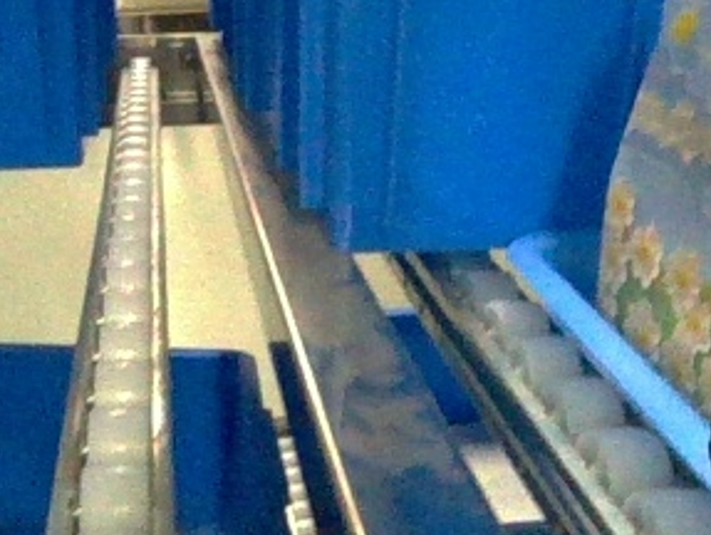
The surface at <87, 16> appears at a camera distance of 63.1 cm.
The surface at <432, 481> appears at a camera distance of 32.1 cm.
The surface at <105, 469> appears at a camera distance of 32.2 cm.
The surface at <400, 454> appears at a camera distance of 33.2 cm.
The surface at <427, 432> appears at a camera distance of 34.4 cm.
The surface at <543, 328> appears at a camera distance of 42.4 cm.
